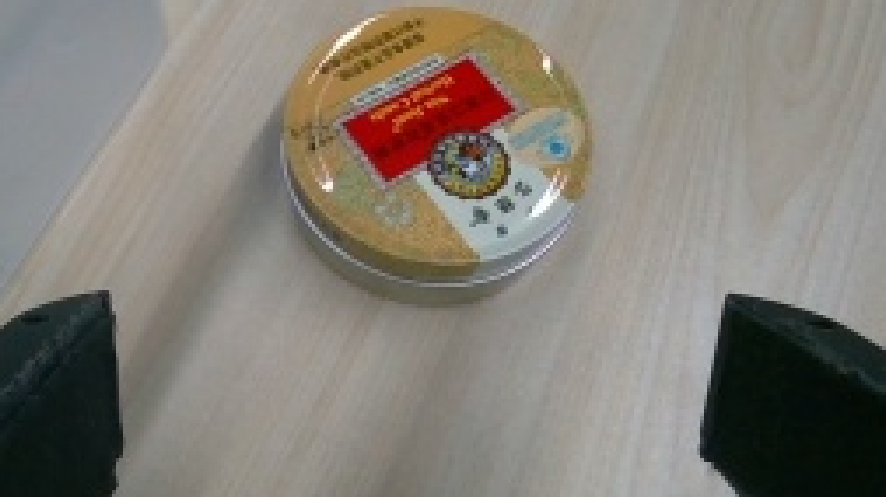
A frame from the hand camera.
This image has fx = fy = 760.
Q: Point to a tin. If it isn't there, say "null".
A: x=439, y=145
